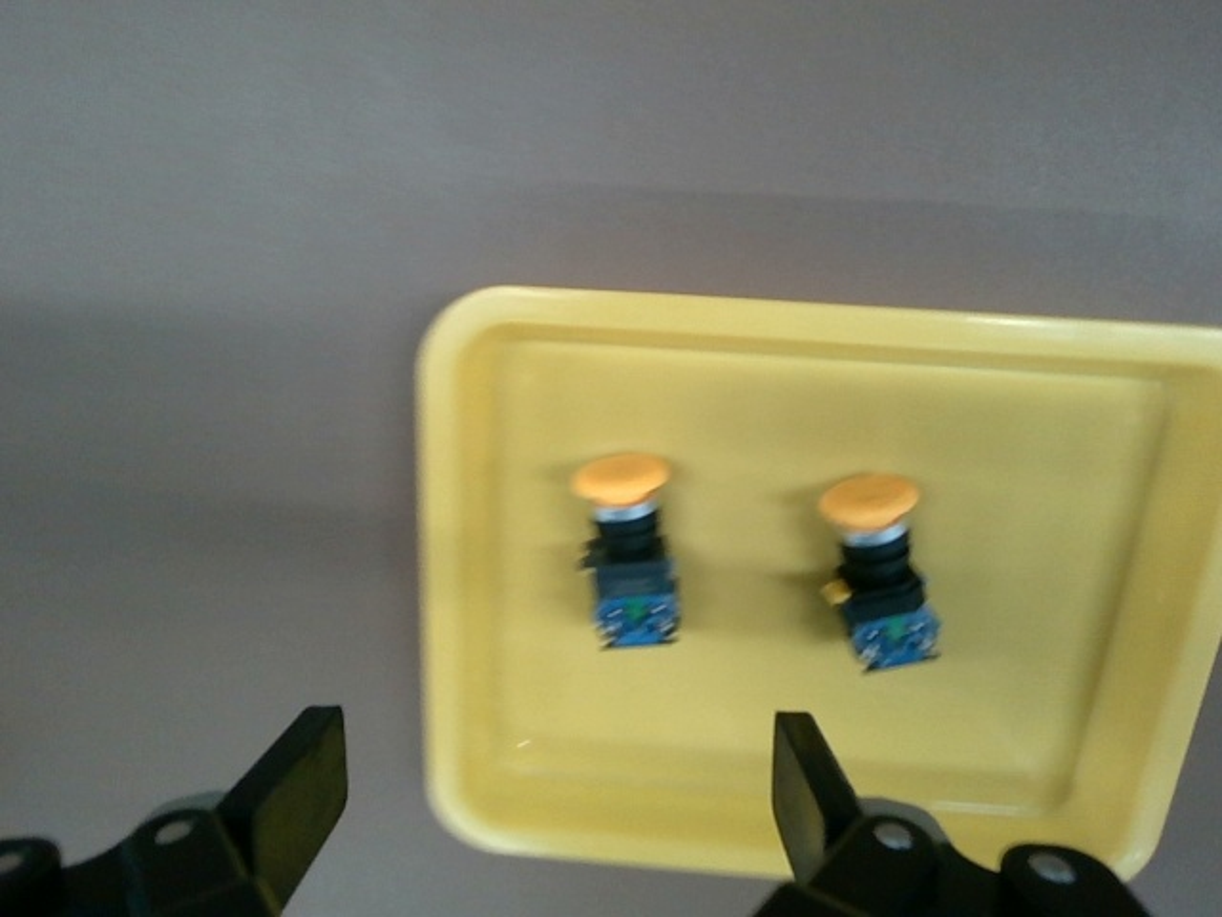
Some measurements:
Quick question, how long is the yellow button seen at (625, 478)?
Options: 8.0 centimetres | 3.9 centimetres
3.9 centimetres
Camera-to-yellow tray seen at (1058, 440) range?
Options: 143.2 centimetres | 31.2 centimetres | 66.8 centimetres
31.2 centimetres
